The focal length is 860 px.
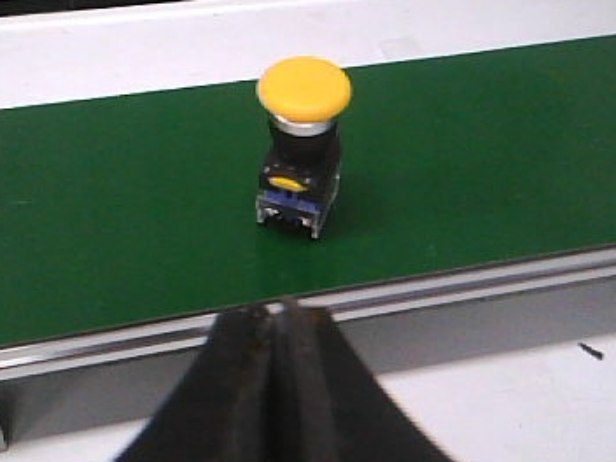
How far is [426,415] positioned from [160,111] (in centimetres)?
20.1

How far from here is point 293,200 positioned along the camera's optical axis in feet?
1.20

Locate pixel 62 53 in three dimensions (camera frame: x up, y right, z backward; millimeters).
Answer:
(123, -170, -583)

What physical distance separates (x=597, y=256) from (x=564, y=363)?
0.07 metres

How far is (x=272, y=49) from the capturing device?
0.60 meters

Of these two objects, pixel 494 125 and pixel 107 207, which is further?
pixel 494 125

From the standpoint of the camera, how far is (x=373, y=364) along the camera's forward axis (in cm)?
43.1

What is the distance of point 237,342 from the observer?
10.1 cm

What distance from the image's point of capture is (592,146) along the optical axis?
443 millimetres

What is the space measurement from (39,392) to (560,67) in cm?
32.7

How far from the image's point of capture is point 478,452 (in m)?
0.40

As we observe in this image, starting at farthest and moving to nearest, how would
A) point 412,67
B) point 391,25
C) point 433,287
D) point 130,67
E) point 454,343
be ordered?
point 391,25 > point 130,67 > point 412,67 > point 454,343 > point 433,287

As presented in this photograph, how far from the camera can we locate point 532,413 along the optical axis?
0.42m

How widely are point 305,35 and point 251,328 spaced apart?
0.53m

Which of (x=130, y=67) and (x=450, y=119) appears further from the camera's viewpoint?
(x=130, y=67)

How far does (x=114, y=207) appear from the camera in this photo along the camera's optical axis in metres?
0.40

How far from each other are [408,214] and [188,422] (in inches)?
12.73

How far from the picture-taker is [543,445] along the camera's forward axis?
40.7 cm

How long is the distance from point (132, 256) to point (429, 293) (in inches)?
5.15

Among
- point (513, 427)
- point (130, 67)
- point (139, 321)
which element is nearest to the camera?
point (139, 321)

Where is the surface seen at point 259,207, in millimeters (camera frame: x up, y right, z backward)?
(10, -21, -379)

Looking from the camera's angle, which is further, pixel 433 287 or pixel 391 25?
pixel 391 25

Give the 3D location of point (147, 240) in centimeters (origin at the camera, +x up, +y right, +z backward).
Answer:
(-0.4, -7.1, -38.2)
